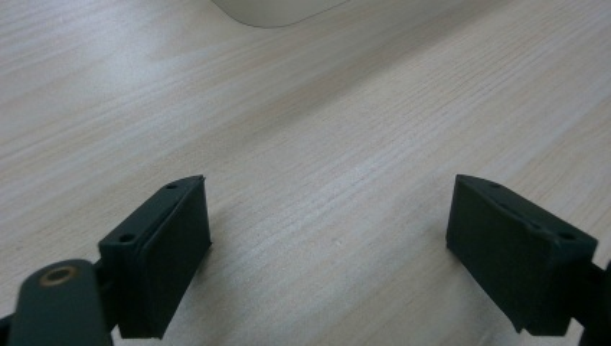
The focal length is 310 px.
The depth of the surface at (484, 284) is 0.079 meters.
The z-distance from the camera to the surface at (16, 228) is 0.110 meters.
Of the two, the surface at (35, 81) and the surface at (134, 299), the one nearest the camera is the surface at (134, 299).
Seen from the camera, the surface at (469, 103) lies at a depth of 0.139 meters.
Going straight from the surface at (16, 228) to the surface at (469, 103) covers 0.185 meters.
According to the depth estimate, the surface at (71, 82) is 0.140 meters from the camera.
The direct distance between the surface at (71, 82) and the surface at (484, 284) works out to 0.178 meters.
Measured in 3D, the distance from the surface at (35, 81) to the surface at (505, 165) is 0.207 meters.
